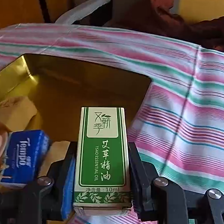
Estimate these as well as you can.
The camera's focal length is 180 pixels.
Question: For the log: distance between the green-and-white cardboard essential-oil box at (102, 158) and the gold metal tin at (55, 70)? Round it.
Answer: Around 27 cm, point to point.

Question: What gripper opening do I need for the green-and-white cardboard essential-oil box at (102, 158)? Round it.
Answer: 3 cm, roughly.

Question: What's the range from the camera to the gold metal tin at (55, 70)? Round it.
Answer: The depth is 33 cm.

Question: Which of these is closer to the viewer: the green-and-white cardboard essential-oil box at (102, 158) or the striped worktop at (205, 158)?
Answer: The green-and-white cardboard essential-oil box is closest.

